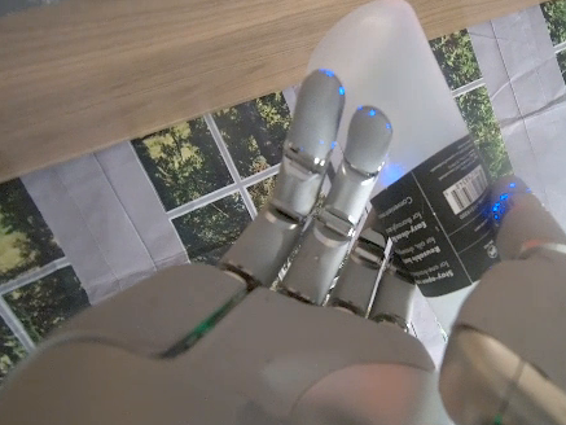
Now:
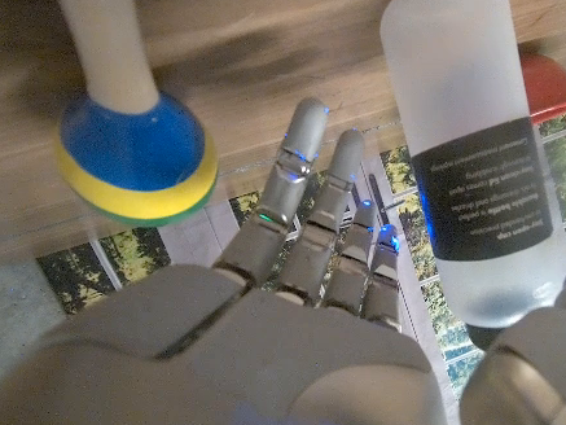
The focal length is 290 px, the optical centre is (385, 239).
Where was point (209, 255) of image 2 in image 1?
[109, 225]
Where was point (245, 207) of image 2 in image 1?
[157, 153]
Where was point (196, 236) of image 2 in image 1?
[87, 198]
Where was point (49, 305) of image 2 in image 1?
out of view
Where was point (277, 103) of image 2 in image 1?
out of view
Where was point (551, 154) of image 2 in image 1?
out of view
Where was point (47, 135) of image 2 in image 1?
out of view
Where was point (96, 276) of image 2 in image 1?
out of view
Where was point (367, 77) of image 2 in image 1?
out of view
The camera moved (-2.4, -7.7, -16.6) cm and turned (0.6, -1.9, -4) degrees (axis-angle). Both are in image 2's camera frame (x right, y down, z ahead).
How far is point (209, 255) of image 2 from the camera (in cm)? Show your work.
In image 1: (109, 225)
Lens distortion: small
With the camera's turn undone = (109, 225) rotated by (-0.6, 1.9, 4) degrees = (128, 210)
Parallax in x = 128 − 209 = -81 px
Pixels from centre = 128 − 385 = -257 px
Depth = (focal length × move right − pixels from centre × move ahead) ÷ parallax = (290 × (-2.4) − (-257) × (-16.6)) ÷ (-81) = (-696 − 4266.2) ÷ (-81) = -4962.2 ÷ (-81) = 61.3 cm
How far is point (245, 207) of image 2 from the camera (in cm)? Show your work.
In image 1: (157, 153)
Lens distortion: small, but non-square pixels can throw off triangulation
Depth by eye ≈ 62.2 cm
